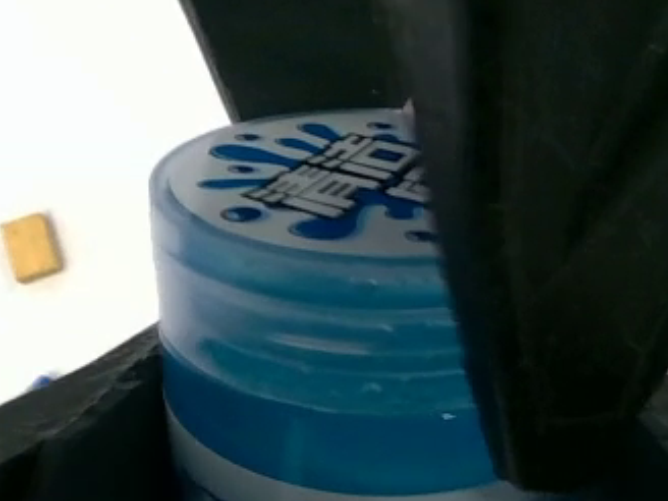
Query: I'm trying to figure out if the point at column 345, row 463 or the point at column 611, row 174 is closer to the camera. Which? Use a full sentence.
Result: Between the point at column 345, row 463 and the point at column 611, row 174, the one that comes first in depth is the point at column 611, row 174.
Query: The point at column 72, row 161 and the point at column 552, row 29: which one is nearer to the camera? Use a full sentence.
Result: Between the point at column 72, row 161 and the point at column 552, row 29, the one more in the foreground is the point at column 552, row 29.
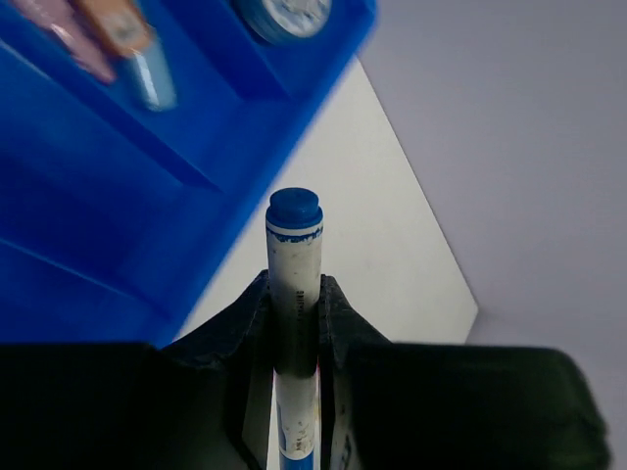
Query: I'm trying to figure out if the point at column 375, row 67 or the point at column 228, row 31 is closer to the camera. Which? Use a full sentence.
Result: Between the point at column 375, row 67 and the point at column 228, row 31, the one that comes first in depth is the point at column 228, row 31.
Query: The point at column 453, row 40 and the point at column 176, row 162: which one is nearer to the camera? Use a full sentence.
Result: Between the point at column 453, row 40 and the point at column 176, row 162, the one more in the foreground is the point at column 176, row 162.
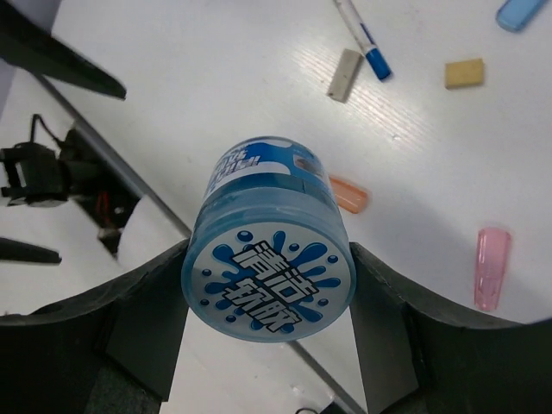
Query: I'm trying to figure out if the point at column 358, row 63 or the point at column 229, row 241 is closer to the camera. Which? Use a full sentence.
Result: Between the point at column 358, row 63 and the point at column 229, row 241, the one that comes first in depth is the point at column 229, row 241.
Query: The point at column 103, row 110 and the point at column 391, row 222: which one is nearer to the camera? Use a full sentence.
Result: Between the point at column 103, row 110 and the point at column 391, row 222, the one more in the foreground is the point at column 391, row 222.
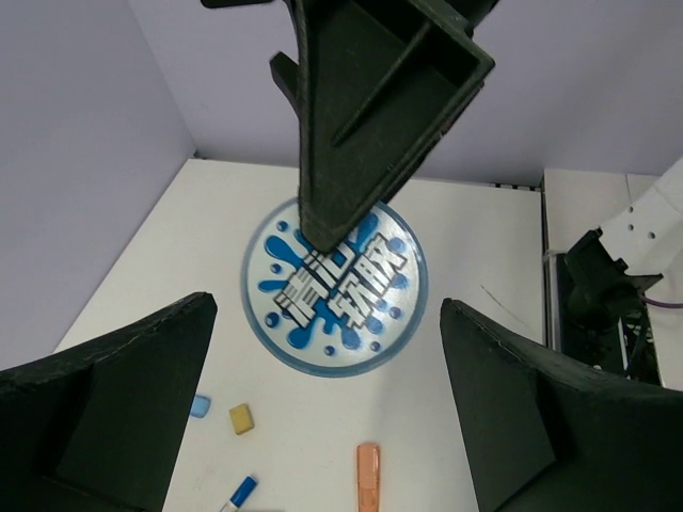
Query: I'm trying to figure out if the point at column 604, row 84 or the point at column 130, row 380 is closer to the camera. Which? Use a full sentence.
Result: Between the point at column 604, row 84 and the point at column 130, row 380, the one that comes first in depth is the point at column 130, row 380.
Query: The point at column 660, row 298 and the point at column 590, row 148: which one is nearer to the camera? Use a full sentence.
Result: Between the point at column 660, row 298 and the point at column 590, row 148, the one more in the foreground is the point at column 660, row 298.
